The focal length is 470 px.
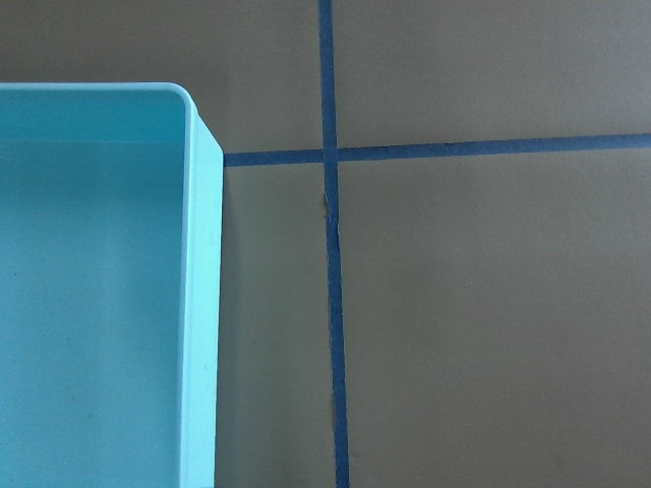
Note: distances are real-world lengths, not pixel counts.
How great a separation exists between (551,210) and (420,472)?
0.221 metres

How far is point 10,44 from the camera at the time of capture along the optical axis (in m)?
0.373

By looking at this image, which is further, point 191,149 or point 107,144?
point 107,144

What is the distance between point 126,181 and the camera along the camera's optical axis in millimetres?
364

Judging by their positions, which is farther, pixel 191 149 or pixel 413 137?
pixel 413 137

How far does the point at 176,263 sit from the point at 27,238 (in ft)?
0.389

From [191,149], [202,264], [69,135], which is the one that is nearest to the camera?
[191,149]

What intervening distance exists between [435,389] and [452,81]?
0.236 metres

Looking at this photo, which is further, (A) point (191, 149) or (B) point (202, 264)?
(B) point (202, 264)

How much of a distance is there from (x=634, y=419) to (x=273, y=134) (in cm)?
34.8

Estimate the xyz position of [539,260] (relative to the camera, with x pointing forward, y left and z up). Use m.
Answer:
(0.356, -0.161, -0.014)

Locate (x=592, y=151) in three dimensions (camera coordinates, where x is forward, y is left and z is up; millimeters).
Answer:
(358, -202, 69)

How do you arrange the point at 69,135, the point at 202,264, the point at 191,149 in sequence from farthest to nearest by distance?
the point at 69,135, the point at 202,264, the point at 191,149

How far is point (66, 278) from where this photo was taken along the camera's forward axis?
0.363 metres

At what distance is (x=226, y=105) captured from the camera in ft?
1.203

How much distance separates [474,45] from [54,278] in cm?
37.1

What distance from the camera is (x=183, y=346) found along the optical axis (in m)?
0.270

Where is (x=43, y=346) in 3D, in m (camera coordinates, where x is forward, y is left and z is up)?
(0.362, 0.219, -0.080)

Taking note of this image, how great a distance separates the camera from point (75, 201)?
0.365 meters

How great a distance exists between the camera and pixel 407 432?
1.166ft

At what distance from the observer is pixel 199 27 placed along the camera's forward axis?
369 mm

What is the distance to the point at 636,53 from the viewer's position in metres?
0.359

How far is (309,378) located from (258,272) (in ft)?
0.294
